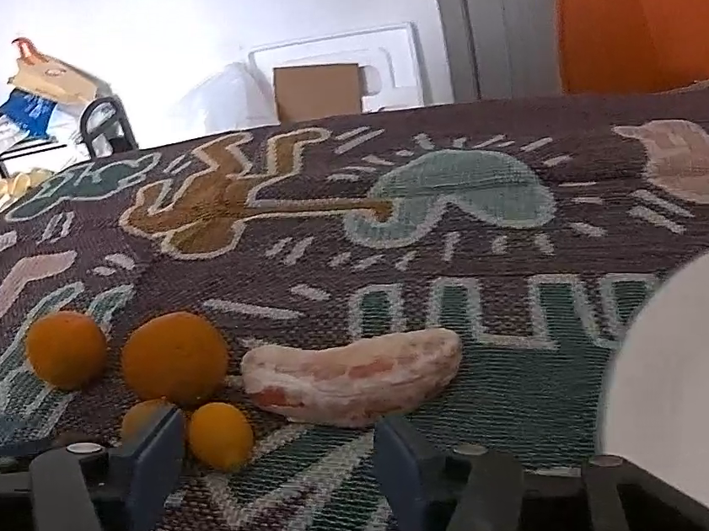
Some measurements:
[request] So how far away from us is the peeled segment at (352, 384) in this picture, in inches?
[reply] 8.5 in
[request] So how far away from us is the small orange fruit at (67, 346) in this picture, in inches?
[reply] 10.6 in
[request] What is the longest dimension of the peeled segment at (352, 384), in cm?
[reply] 8.0 cm
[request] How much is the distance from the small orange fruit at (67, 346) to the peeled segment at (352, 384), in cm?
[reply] 13.1 cm
